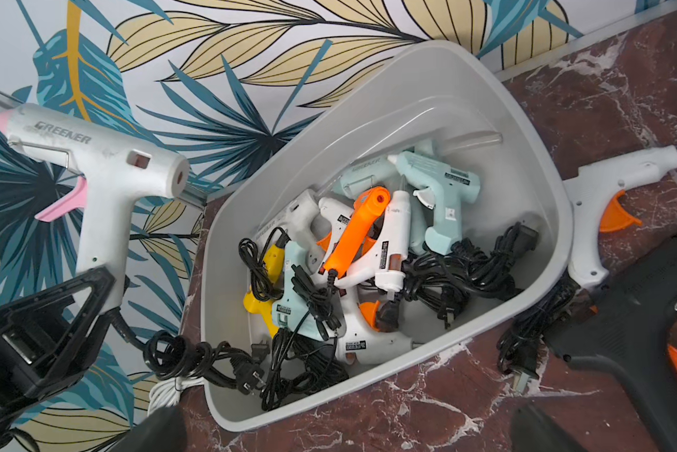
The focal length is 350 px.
(1) In the camera image, is the large white glue gun near <126, 170> up or down from the black glue gun near <616, 343>?
Solution: up
(2) Looking at the picture, would you say the orange trigger near <616, 220> is left or right of the large white glue gun near <126, 170>?
Solution: right
(3) I'm trying to figure out the layout here. Is the black glue gun near <616, 343> on the left or the right of the pink trigger near <75, 200> in the photo?
Solution: right
(4) The pink trigger near <75, 200> remains still. In the picture, must the black glue gun near <616, 343> travel down or up to get to it?
Solution: up
(5) Which direction on screen, down or up, brings the black glue gun near <616, 343> to the orange trigger near <616, 220>?
Solution: up
